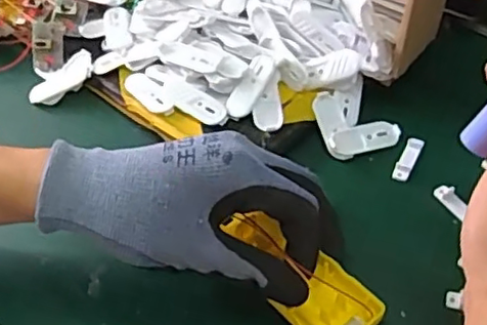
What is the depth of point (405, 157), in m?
0.42
